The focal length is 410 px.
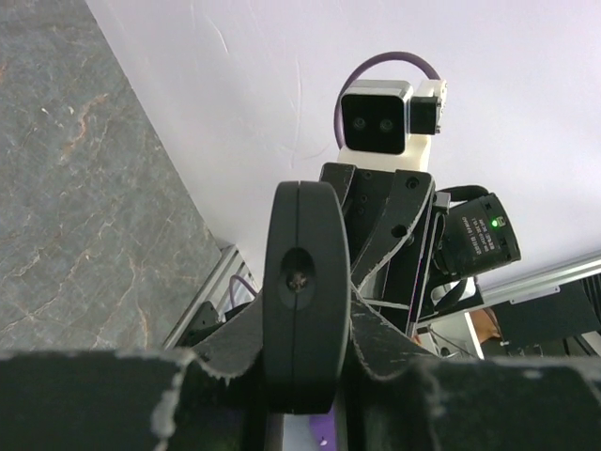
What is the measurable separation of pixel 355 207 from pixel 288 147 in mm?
550

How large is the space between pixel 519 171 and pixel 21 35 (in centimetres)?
80.5

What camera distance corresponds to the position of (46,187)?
0.457 metres

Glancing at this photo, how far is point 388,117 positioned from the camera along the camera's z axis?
25.1cm

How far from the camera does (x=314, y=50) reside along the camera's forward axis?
711mm

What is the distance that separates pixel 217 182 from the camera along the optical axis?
0.815m

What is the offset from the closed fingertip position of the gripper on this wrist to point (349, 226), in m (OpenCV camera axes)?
(0.027, -0.019, 0.098)

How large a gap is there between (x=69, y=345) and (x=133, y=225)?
0.206 meters

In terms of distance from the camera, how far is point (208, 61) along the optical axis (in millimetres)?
735

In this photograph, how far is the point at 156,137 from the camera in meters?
0.725

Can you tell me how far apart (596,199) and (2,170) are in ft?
3.048

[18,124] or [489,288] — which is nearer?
[18,124]

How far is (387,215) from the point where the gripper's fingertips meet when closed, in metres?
0.086

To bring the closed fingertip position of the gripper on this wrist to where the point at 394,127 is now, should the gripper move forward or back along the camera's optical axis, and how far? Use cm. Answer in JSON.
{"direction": "forward", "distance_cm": 10.5}

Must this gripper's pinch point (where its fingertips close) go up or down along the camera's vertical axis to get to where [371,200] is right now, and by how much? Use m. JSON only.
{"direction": "up", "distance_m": 0.035}

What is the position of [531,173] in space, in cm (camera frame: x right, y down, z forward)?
(43.7, -9.9, 74.4)

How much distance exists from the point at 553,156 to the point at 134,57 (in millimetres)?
784

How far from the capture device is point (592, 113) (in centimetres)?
69.2

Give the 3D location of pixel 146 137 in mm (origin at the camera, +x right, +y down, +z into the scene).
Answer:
(-261, -150, 697)

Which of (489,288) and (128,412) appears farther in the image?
(489,288)

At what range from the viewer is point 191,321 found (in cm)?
61.7

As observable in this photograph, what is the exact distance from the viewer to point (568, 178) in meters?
0.740

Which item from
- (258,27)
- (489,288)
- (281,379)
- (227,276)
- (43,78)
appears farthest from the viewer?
(489,288)

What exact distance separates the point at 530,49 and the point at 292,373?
0.782 meters

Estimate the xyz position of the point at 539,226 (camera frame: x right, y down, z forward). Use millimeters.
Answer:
(474, 3, 781)

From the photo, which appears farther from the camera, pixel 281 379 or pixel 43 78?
pixel 43 78

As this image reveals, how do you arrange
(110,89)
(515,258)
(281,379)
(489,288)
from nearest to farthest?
(281,379) → (515,258) → (110,89) → (489,288)
